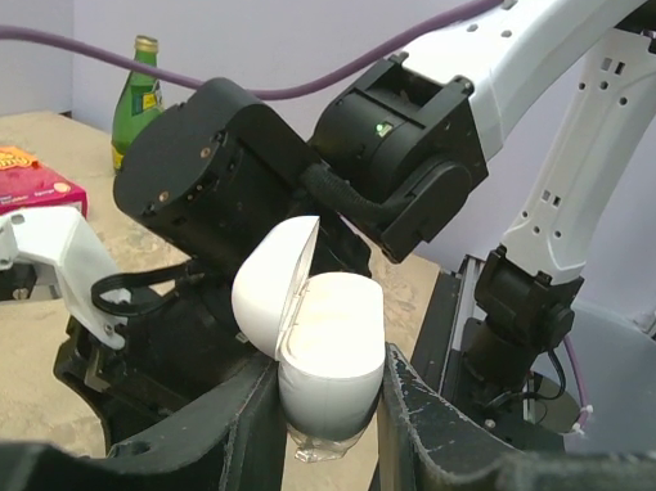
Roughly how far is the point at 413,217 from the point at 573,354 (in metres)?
0.466

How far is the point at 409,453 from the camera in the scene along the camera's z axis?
71 mm

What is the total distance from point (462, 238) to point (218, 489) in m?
0.740

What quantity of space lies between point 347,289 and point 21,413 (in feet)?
1.076

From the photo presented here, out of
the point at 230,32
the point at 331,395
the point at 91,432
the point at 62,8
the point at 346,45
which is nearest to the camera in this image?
the point at 331,395

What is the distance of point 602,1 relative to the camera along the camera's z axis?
26.6 cm

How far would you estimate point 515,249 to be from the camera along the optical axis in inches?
16.98

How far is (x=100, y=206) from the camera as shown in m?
0.640

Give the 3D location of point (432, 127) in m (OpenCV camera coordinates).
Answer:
(0.047, -0.053, 0.225)

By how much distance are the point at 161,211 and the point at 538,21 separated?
0.660 feet

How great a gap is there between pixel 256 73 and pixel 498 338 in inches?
21.10

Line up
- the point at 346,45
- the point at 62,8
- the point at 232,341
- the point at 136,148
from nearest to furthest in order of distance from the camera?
the point at 136,148 → the point at 232,341 → the point at 346,45 → the point at 62,8

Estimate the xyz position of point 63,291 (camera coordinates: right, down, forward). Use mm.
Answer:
(-114, 20, 222)

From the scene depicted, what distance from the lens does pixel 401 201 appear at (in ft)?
0.742

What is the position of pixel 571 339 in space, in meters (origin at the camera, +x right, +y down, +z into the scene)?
(0.319, 0.123, 0.629)

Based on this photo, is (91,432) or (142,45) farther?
(142,45)

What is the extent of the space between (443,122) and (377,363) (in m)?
0.150

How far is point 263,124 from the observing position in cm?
19.5

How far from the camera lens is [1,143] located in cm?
72.1

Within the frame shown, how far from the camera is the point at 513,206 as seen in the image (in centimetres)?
72.2

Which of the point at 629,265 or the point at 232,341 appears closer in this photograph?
the point at 232,341

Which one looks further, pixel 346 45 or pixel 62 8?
pixel 62 8

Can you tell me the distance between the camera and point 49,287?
0.733 feet
